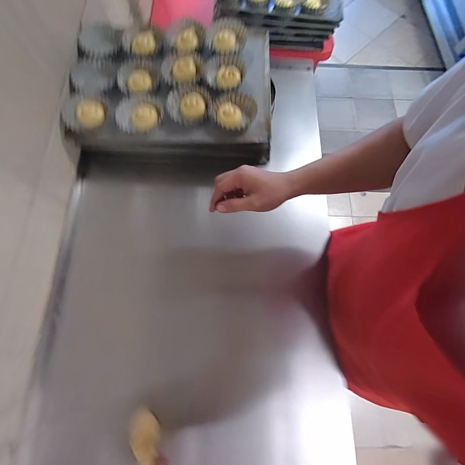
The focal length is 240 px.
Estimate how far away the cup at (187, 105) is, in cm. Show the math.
Edges: (165, 104), (208, 104)
True size ≈ 9.6 cm
Size in pixels = 208 − 165 = 43 px
Distance from the camera = focal length × true size / size in pixels = 240 × 9.6 / 43 = 53.6 cm
